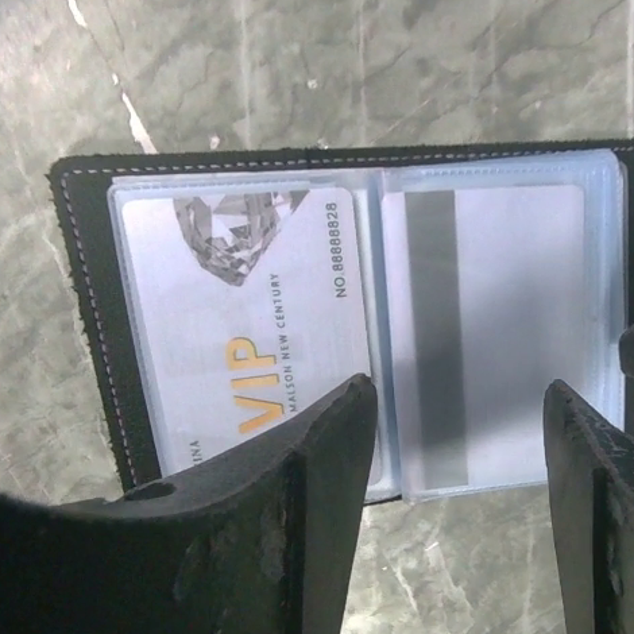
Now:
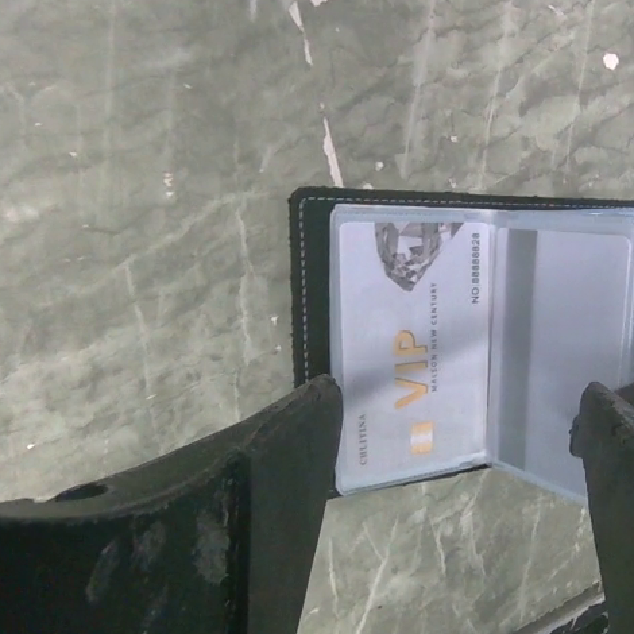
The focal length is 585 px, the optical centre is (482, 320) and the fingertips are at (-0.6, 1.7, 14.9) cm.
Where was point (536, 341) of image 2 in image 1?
[463, 339]
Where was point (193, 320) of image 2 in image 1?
[29, 368]
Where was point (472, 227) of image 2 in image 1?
[324, 195]
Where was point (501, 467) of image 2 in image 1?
[434, 494]
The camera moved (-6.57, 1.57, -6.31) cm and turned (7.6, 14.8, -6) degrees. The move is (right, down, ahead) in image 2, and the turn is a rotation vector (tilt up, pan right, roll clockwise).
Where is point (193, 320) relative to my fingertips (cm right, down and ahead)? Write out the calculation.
In image 1: (29, 368)
Lens distortion: small
Without the rotation = (29, 368) rotated by (-7.6, -14.8, 6) degrees = (-303, 401)
Parallax in x = -303 − 193 = -496 px
Pixels from centre = -303 − 482 = -785 px
Depth = (focal length × move right − pixels from centre × move ahead) ÷ parallax = (585 × (-6.57) − (-785) × (-6.31)) ÷ (-496) = (-3843.45 − 4953.35) ÷ (-496) = -8796.8 ÷ (-496) = 17.7 cm
Right of the camera = (x − centre x) × depth ÷ focal length = (193 − 482) × 17.7 ÷ 585 = -8.7 cm
Down from the camera = (y − centre y) × depth ÷ focal length = (320 − 320) × 17.7 ÷ 585 = 0.0 cm
From the fingertips = (right, down, depth) − fingertips = (-8.7, 0.0, 17.7) − (-0.6, 1.7, 14.9) = (-8.1, -1.7, 2.8) cm
Would the fingertips close on that exact spot? no
